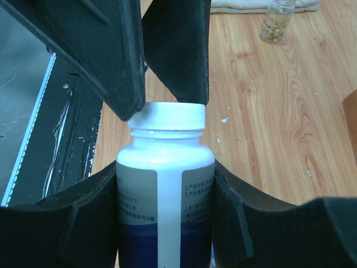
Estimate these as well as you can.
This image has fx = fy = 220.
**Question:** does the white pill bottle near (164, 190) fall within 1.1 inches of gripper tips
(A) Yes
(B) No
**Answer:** (B)

